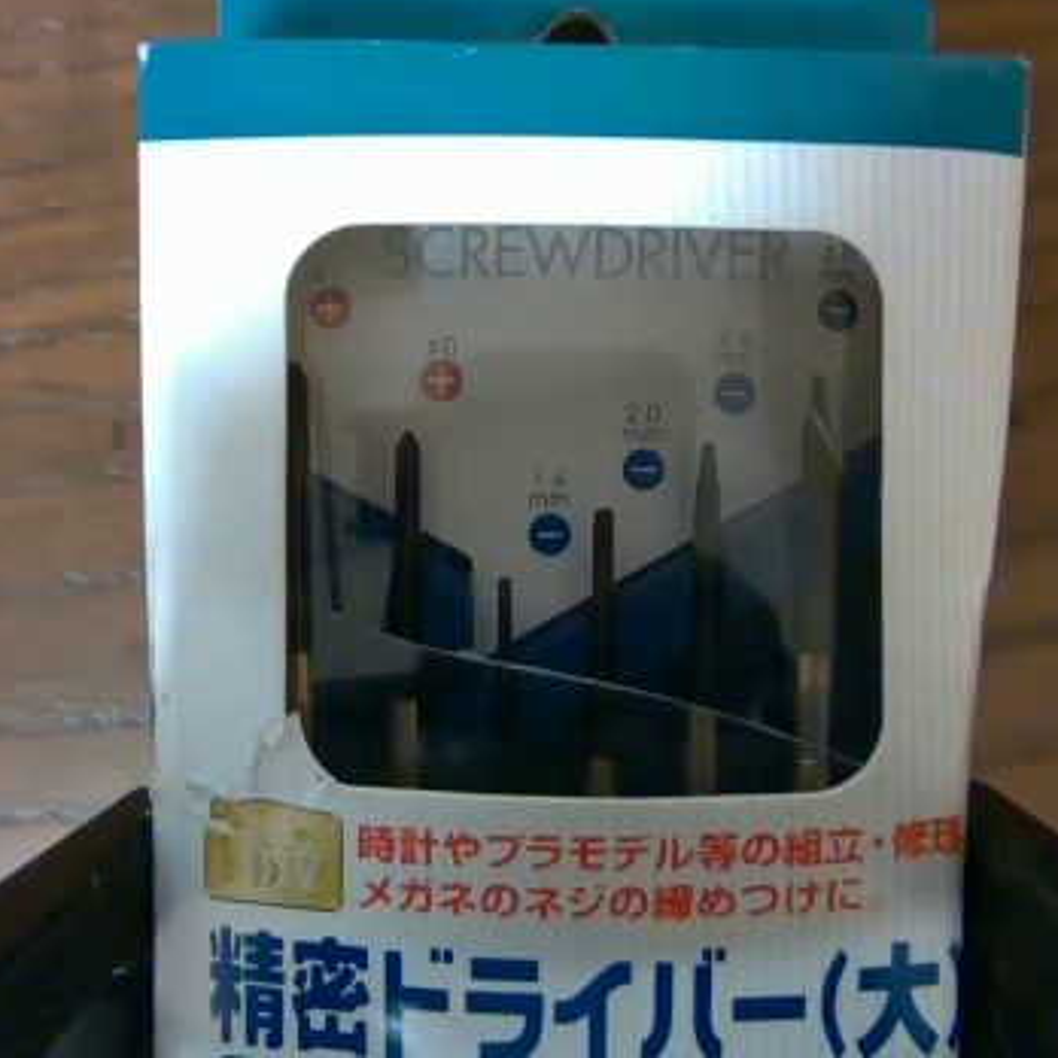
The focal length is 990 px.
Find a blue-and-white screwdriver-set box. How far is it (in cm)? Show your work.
Position in the image: (533, 582)
Endpoints: (147, 510), (995, 510)
Size in the image = 995 - 147 = 848 px
Physical size ≈ 7.0 cm
Distance = focal length * physical size / size in the image = 990 * 7.0 / 848 = 8.2 cm
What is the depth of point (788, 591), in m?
0.083
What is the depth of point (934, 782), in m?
0.082
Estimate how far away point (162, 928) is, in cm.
8.2
